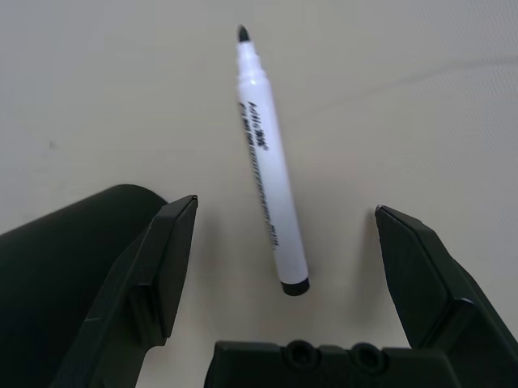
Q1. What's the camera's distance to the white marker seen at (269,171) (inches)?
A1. Roughly 5.3 inches from the viewpoint.

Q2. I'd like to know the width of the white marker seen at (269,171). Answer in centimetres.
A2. About 1.4 centimetres, judging by the image.

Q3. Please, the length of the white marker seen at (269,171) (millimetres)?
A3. 122 millimetres end to end.

